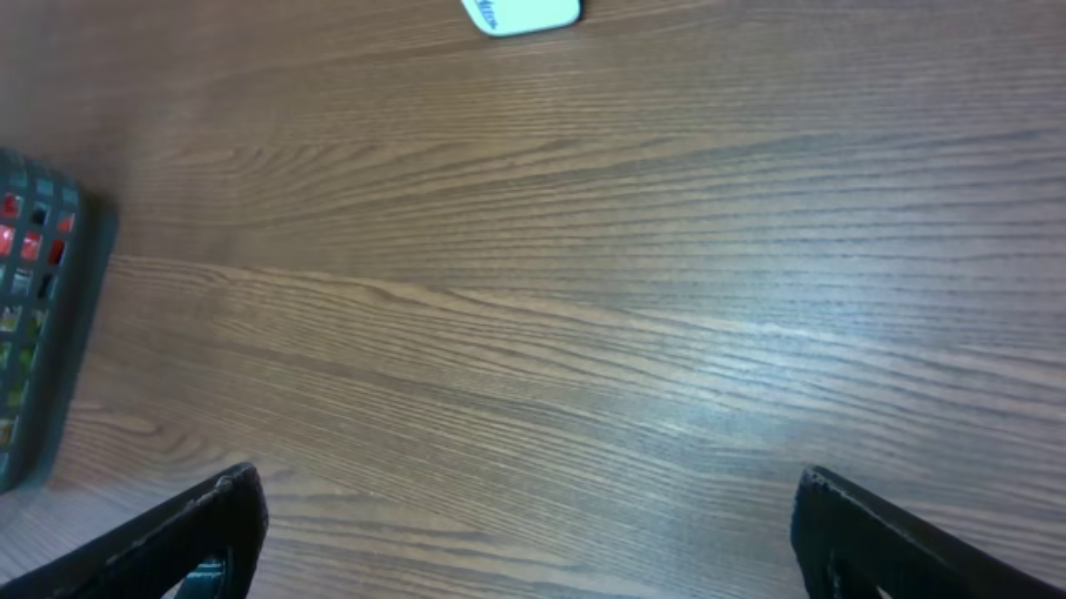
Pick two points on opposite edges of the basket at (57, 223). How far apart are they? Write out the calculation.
Real size ≈ 29.1 cm
Opposite edges: (58, 173), (58, 446)
Apparent size = 446 - 173 = 273 px
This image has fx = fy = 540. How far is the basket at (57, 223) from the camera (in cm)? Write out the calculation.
Depth = focal length * real size / apparent size = 540 * 29.1 / 273 = 57.6 cm
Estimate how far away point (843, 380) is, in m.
0.297
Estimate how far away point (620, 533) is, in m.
0.329
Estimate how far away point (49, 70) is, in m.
0.755
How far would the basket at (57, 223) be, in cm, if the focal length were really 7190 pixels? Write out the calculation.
Depth = focal length * real size / apparent size = 7190 * 29.1 / 273 = 766.4 cm
